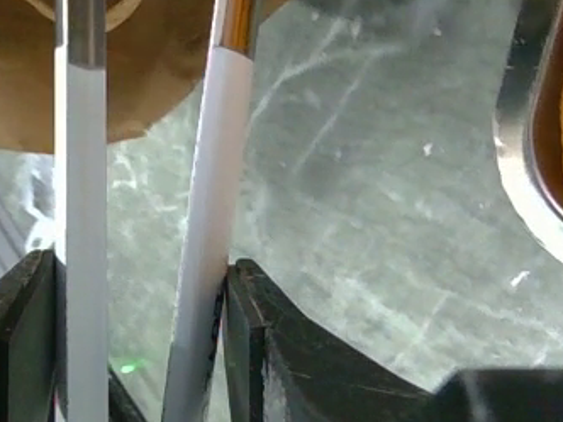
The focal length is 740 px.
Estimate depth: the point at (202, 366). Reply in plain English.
In camera coordinates, the point at (202, 366) has a depth of 126 mm.
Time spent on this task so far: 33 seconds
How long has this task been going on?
It has been going on for 33 seconds.
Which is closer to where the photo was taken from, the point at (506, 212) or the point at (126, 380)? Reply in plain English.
In the comparison between the point at (506, 212) and the point at (126, 380), the closer to the camera is the point at (506, 212).
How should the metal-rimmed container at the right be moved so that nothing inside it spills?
Keep it level
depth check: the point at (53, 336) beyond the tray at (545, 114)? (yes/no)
No
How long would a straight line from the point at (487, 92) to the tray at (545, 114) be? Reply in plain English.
distance from the point at (487, 92) to the tray at (545, 114) is roughly 27 mm
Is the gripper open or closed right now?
It's open
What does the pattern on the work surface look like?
It is mottled grey with pale, marble-like streaks.
